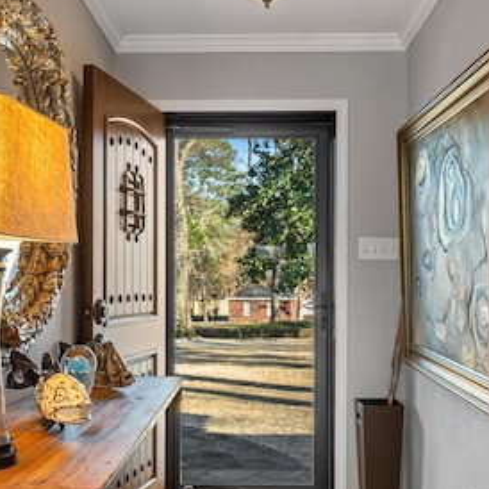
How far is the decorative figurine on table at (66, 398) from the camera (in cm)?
188.4
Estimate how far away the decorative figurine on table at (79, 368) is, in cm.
220.3
